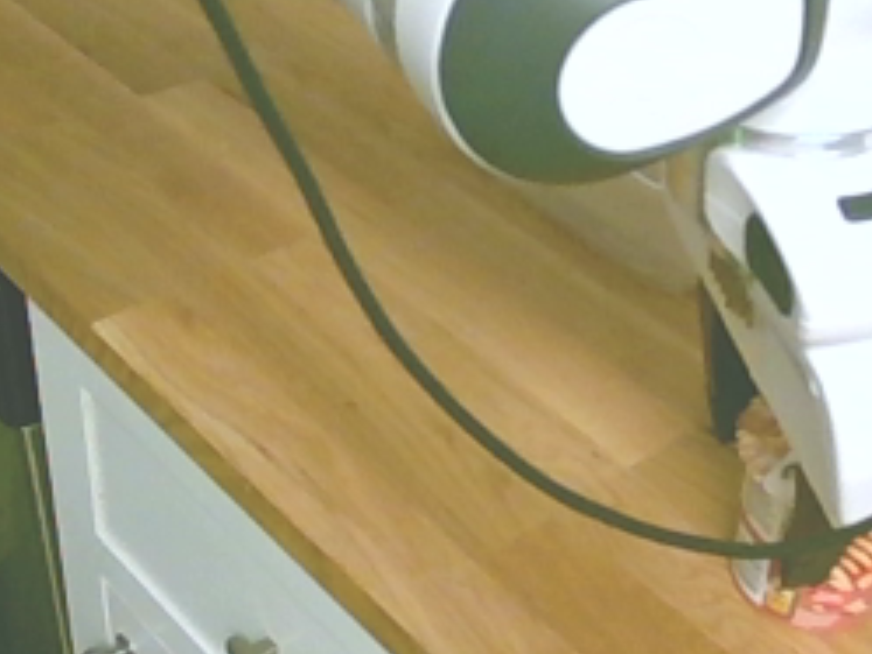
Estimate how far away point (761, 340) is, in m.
0.503
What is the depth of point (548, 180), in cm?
37.8
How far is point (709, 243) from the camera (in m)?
0.546
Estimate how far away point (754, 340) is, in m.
0.511
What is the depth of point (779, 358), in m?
0.486
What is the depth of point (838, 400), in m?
0.420
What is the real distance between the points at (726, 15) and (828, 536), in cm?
24.8
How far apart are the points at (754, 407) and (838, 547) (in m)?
0.093
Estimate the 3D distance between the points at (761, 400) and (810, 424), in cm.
14.4
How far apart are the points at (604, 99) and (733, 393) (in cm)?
27.7
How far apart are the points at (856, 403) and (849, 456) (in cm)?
2.0
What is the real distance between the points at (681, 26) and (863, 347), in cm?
12.7
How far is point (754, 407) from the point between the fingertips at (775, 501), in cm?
4.4
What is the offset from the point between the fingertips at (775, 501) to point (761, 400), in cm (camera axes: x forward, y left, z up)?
1.6, 0.3, 4.3
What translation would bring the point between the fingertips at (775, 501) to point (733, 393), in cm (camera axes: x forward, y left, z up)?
1.0, 1.6, 4.6
